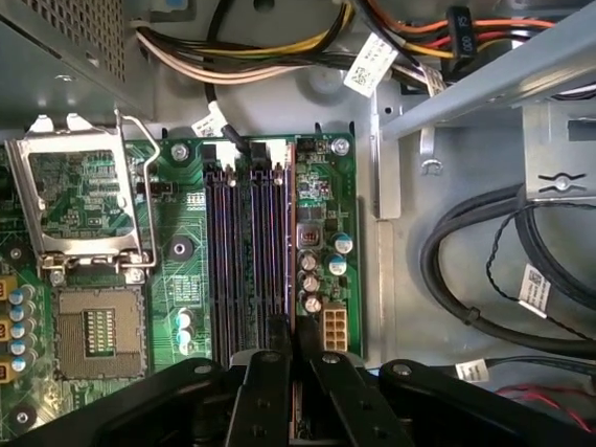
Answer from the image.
### Estimate the open processor socket's real width, not how big it looks in the image. I need it in cm. Leave out the unit.
4.0

### Who is nearer to the camera, the metal drive cage or the open processor socket?
metal drive cage

### How far away from the viewer does the ram sit in cm? Leave out the unit.
17.5

